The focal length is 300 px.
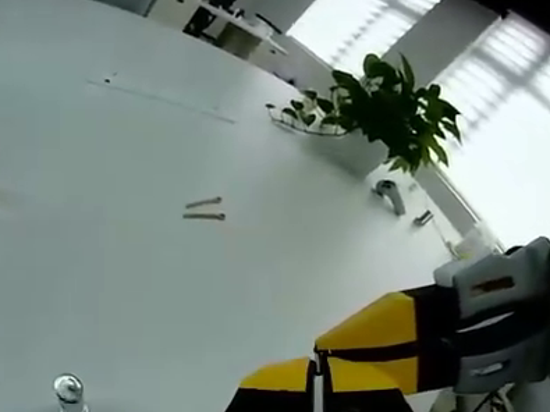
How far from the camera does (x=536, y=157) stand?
1.593 m

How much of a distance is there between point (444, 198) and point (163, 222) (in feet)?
7.613

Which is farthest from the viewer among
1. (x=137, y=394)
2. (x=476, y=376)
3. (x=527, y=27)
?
(x=527, y=27)

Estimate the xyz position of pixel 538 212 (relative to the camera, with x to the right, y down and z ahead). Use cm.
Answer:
(197.9, -0.6, 157.8)

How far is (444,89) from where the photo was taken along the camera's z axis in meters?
2.132

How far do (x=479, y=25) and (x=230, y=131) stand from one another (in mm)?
2841

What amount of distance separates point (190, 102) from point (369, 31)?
10.314 ft

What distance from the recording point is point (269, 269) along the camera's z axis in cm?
31.3

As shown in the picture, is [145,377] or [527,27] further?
[527,27]

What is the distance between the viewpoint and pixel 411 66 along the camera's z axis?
7.658ft

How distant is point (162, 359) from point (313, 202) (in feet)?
1.256

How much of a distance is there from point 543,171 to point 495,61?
3.464 feet

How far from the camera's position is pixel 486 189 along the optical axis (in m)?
1.880

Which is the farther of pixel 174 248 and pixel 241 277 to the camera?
pixel 241 277

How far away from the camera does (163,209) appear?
27.9cm

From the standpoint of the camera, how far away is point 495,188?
1834 mm

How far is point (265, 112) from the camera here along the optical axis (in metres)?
0.716

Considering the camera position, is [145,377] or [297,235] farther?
[297,235]

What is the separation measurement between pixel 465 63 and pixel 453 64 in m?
0.123

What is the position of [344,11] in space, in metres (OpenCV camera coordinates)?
(0.769, -2.454, 3.031)

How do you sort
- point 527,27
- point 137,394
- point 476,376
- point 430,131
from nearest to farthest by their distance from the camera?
point 476,376 → point 137,394 → point 430,131 → point 527,27

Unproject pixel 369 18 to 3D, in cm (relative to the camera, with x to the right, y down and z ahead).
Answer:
(100.2, -220.5, 279.0)

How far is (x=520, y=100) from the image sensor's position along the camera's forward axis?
167.4 centimetres
